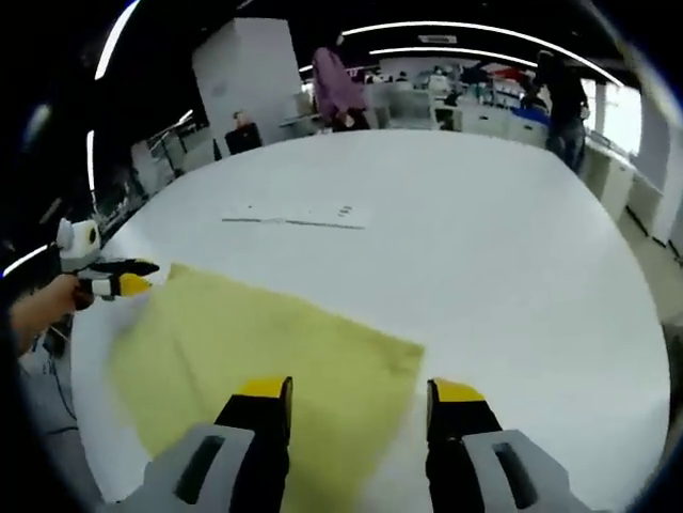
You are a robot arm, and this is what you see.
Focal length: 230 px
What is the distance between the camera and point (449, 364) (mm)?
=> It's 140 mm away.
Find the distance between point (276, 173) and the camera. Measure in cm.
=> It's about 49.7 cm away.
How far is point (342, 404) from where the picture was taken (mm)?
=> 129 mm or so.
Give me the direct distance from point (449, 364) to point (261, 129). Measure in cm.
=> Roughly 300.5 cm in a straight line.
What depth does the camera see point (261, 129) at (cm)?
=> Approximately 219.1 cm.
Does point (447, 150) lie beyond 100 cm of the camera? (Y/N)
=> N
